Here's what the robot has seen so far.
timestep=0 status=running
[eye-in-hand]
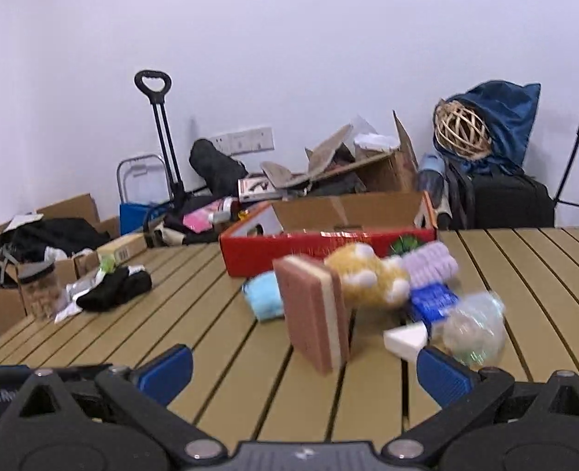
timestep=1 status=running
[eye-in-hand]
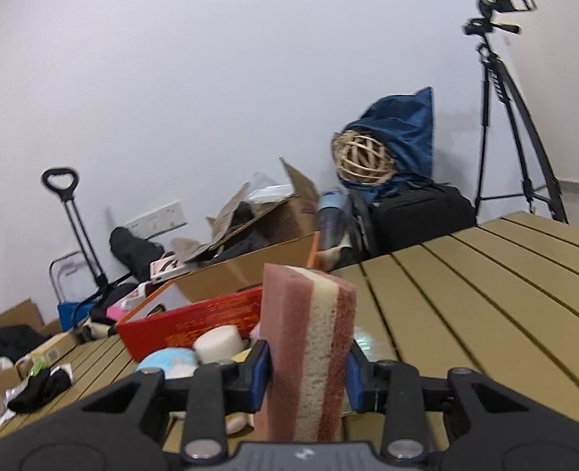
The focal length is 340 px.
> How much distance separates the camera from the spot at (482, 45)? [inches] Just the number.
31.6
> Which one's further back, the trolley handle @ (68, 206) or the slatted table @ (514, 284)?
trolley handle
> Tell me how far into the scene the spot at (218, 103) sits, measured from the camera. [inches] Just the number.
46.4
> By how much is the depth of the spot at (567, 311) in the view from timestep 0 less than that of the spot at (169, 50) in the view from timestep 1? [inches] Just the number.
33.1
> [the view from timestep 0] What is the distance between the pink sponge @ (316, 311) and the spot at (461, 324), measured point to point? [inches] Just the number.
5.2
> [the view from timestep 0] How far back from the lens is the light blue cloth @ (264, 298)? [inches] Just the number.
16.4
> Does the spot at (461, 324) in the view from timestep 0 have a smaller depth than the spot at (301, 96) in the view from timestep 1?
yep
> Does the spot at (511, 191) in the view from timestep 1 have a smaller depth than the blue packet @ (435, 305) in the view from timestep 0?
nope
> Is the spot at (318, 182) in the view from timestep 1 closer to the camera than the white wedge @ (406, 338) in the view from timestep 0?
nope
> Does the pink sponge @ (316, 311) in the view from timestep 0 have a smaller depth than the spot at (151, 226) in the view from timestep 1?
yep
